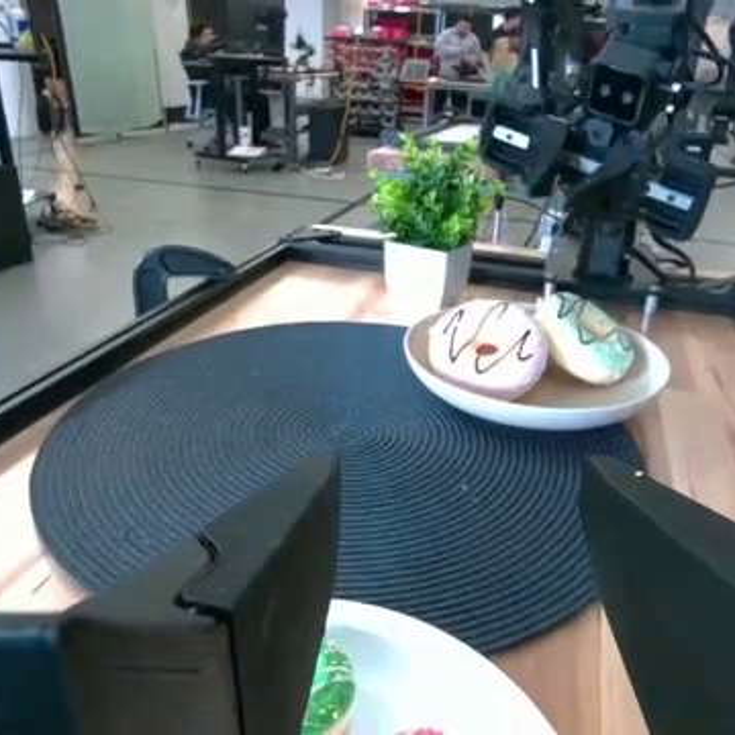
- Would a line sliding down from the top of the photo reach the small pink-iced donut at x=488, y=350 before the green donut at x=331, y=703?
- yes
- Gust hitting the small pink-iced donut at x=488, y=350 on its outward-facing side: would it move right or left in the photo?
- left
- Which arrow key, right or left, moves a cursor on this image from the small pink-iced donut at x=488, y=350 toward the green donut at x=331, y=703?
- left
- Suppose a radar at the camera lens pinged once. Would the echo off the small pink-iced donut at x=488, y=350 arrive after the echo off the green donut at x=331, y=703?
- yes
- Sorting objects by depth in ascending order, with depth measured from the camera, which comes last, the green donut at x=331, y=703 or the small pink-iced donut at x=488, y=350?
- the small pink-iced donut
